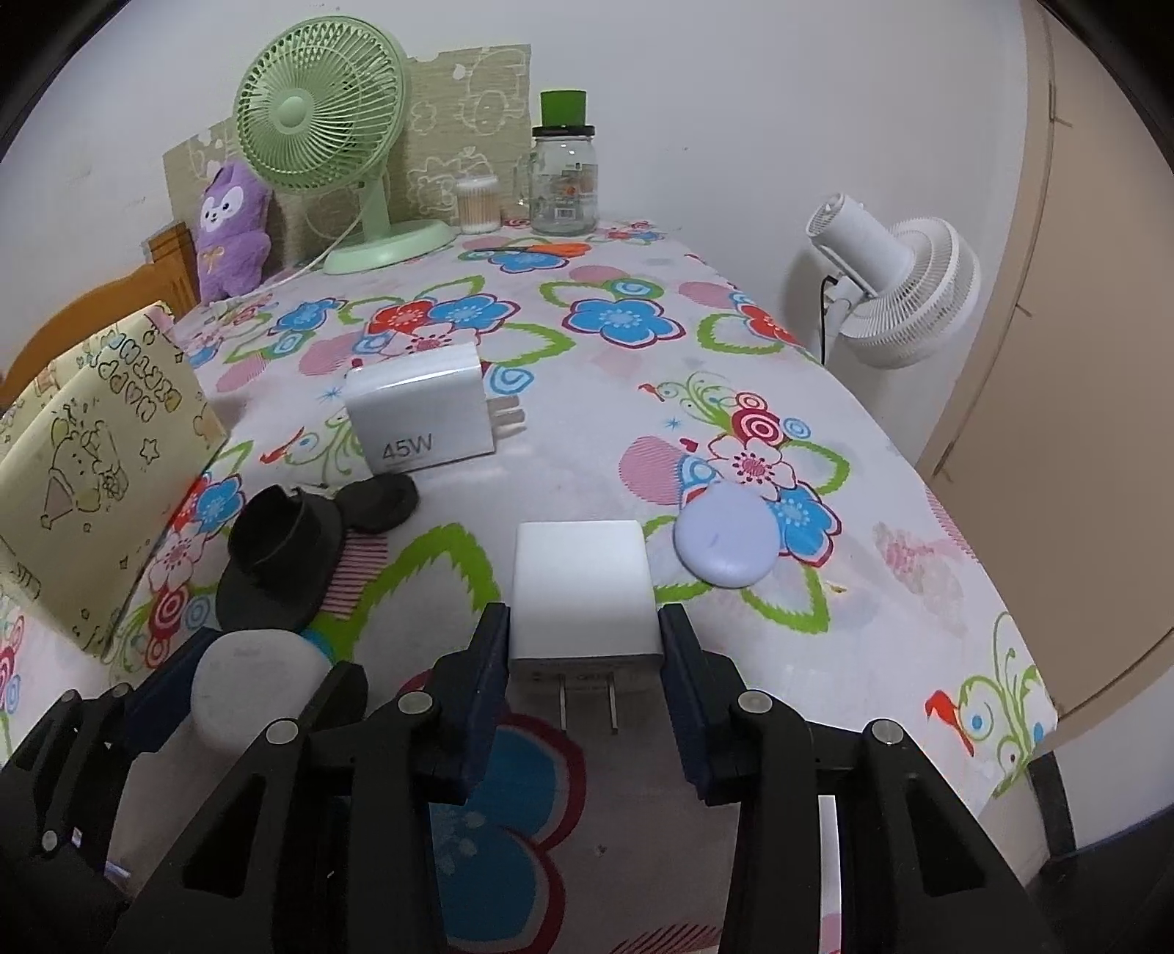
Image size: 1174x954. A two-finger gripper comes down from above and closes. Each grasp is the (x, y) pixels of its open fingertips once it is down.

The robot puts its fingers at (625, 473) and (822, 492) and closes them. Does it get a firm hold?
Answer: No

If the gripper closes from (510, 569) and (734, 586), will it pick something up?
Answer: No

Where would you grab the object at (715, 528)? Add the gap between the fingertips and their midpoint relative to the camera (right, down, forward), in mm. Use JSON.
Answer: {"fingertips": [[621, 526], [814, 535]], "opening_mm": 76, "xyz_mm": [51, 10, 160]}

